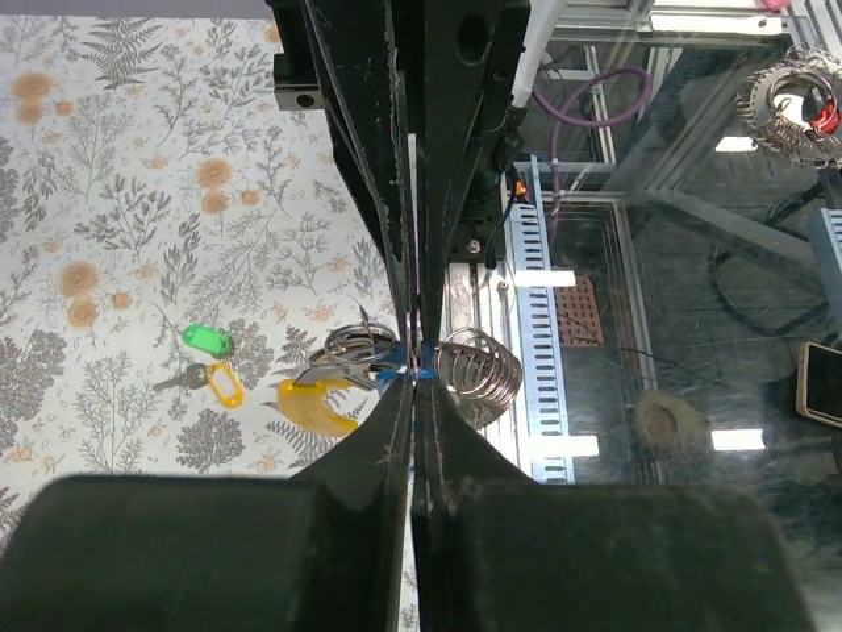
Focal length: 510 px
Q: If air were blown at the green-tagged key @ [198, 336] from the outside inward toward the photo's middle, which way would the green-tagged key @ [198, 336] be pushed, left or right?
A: Right.
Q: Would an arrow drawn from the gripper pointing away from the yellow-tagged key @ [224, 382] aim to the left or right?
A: Right.
